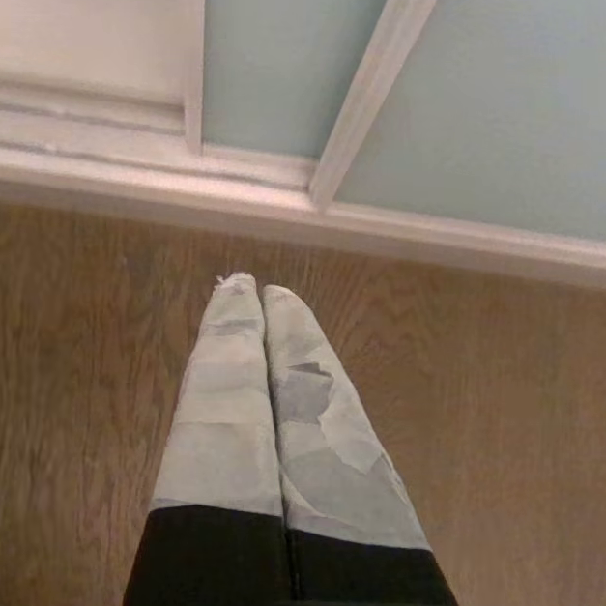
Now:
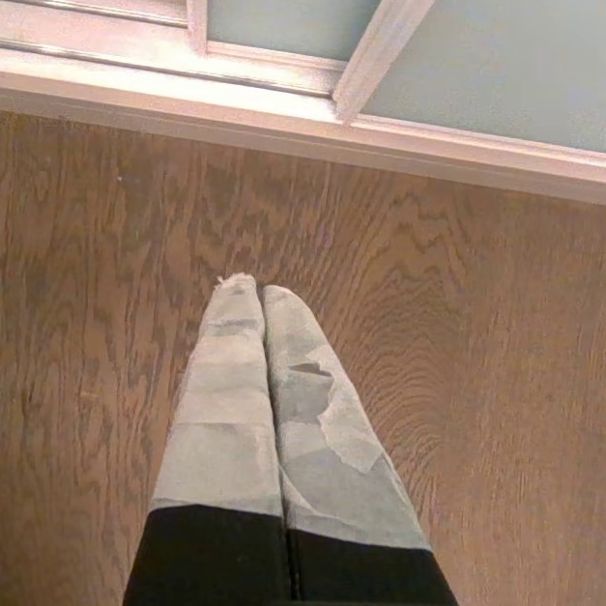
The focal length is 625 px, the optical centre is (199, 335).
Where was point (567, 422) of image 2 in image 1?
[540, 480]
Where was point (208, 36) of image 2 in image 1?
[202, 139]
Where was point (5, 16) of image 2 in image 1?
[31, 125]
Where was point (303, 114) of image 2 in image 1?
[283, 203]
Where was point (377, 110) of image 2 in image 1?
[347, 198]
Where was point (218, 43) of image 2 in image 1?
[211, 145]
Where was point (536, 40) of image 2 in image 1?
[468, 136]
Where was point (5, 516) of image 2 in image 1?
[9, 573]
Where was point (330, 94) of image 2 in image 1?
[306, 185]
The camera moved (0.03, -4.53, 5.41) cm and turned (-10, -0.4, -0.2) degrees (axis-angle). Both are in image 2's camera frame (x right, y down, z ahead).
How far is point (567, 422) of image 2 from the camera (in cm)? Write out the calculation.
Same point in image 1: (540, 480)
Lens distortion: small
Without the rotation = (540, 480) rotated by (10, 0.4, 0.2) degrees = (537, 370)
Shift in y = 370 - 422 = -52 px
Pixels from centre = 370 - 335 = 35 px
Depth = (focal length · move down - pixels from centre · move ahead) / shift = (625 · (-4.53) - 35 · 5.41) / (-52) = (-2831.25 - 189.35) / (-52) = -3020.6 / (-52) = 58.1 cm
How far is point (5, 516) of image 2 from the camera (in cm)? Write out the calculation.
Same point in image 1: (9, 573)
Lens distortion: small
Without the rotation = (9, 573) rotated by (10, 0.4, 0.2) degrees = (22, 454)
Shift in y = 454 - 516 = -62 px
Pixels from centre = 454 - 335 = 119 px
Depth = (focal length · move down - pixels from centre · move ahead) / shift = (625 · (-4.53) - 119 · 5.41) / (-62) = (-2831.25 - 643.79) / (-62) = -3475.04 / (-62) = 56.0 cm
